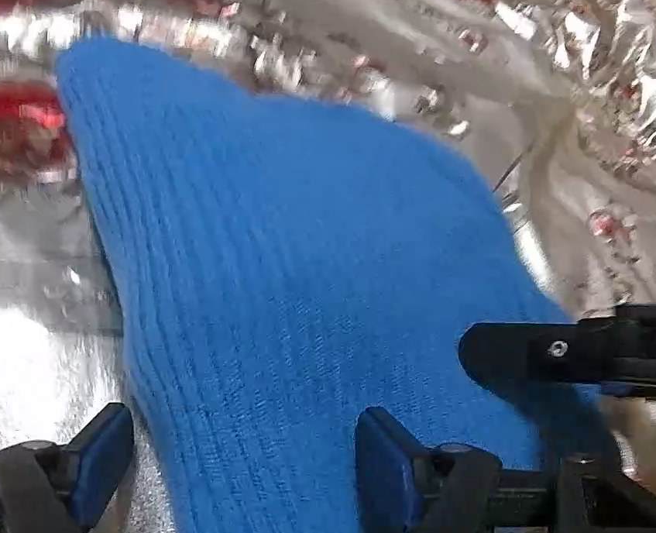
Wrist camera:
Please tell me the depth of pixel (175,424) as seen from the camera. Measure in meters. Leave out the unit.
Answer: 0.138
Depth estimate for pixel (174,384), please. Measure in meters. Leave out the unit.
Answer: 0.143
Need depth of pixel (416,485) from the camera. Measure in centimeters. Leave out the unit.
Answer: 10.0
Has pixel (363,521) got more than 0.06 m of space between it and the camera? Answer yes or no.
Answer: yes
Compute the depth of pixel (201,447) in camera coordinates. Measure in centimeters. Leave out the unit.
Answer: 13.7
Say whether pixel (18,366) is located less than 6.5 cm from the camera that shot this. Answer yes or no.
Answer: no
